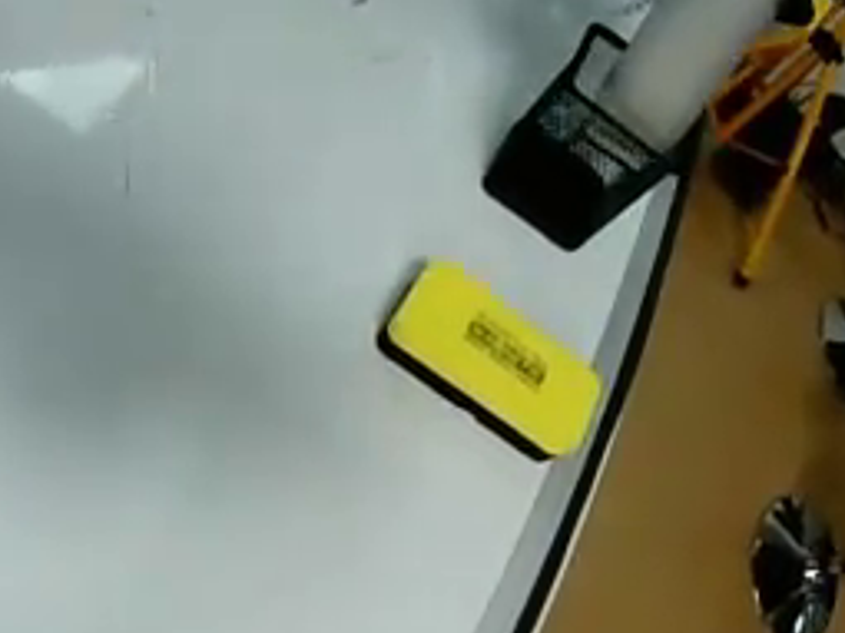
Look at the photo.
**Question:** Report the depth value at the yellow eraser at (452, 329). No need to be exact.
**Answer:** 33 cm

